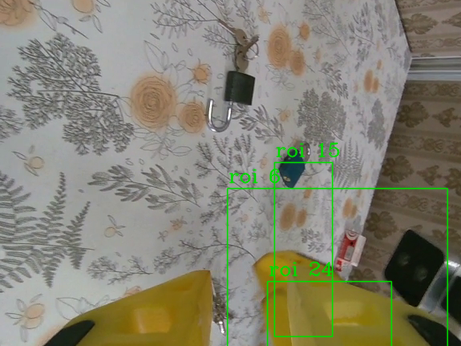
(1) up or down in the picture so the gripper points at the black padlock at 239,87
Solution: up
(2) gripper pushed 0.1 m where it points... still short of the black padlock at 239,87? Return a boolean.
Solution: true
